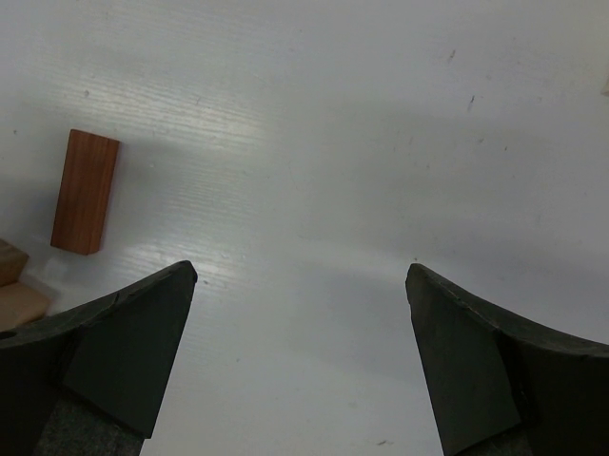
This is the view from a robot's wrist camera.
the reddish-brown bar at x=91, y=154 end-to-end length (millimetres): 89
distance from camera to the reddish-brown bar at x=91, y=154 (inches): 10.6
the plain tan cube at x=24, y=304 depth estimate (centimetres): 28.3
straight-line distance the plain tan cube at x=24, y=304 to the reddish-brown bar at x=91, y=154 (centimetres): 12.9
